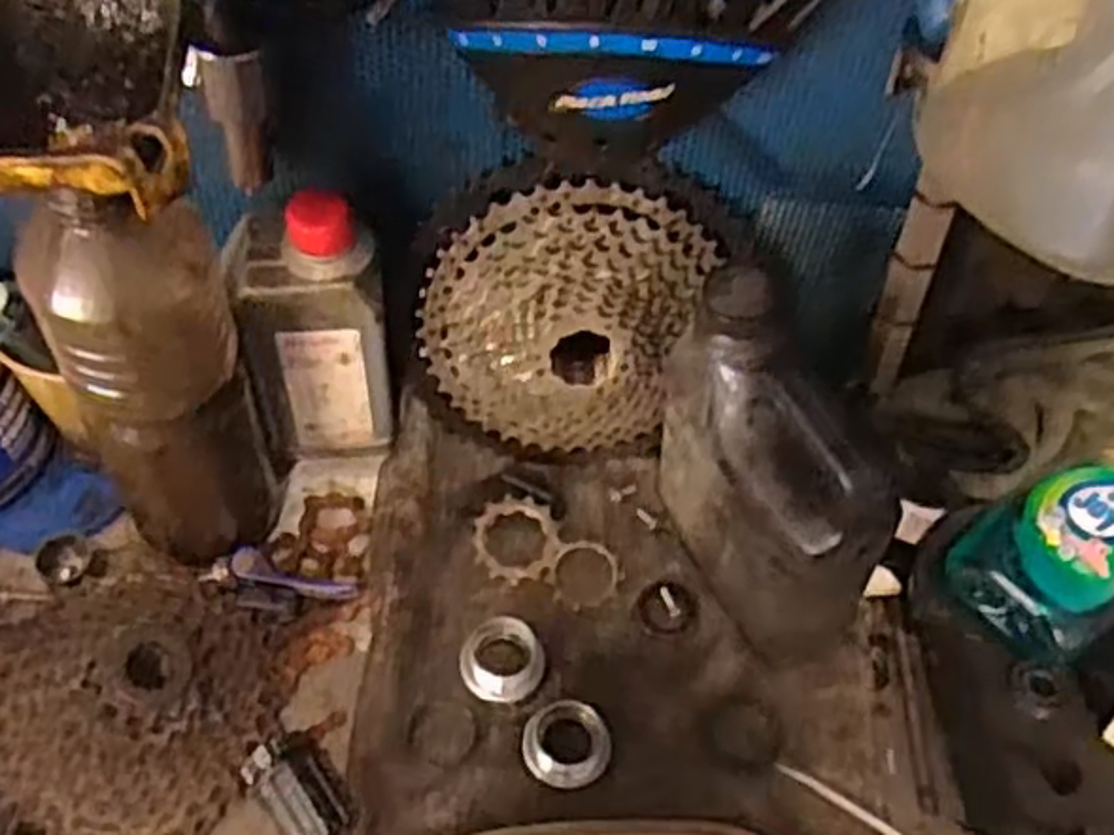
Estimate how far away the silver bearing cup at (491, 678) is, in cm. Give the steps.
Endpoints: (502, 615), (502, 704)
Real size ≈ 4.6 cm
Size in pixels = 704 − 615 = 89 px
Focal length ≈ 1130 px
Depth = focal length × real size ÷ size in pixels = 1130 × 4.6 ÷ 89 = 58.4 cm
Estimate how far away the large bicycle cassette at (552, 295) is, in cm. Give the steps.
Endpoints: (430, 261), (722, 261)
Real size ≈ 15.4 cm
Size in pixels = 722 − 430 = 292 px
Depth = focal length × real size ÷ size in pixels = 1130 × 15.4 ÷ 292 = 59.6 cm
